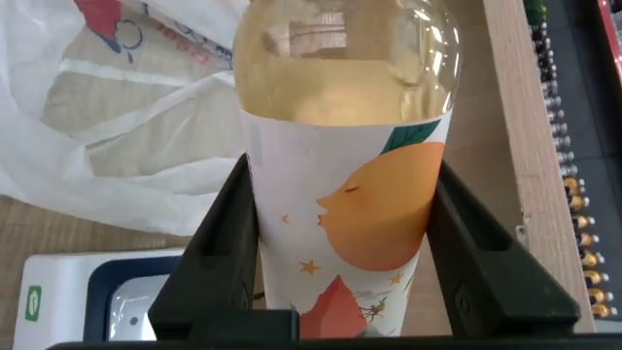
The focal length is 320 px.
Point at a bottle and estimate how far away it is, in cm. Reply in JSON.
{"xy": [348, 63], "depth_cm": 7.1}
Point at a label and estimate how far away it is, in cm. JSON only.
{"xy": [33, 297], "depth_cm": 16.4}
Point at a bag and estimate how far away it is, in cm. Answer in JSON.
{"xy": [121, 151], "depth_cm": 22.9}
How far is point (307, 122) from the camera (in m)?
0.074
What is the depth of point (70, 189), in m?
0.153
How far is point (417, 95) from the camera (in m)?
0.074
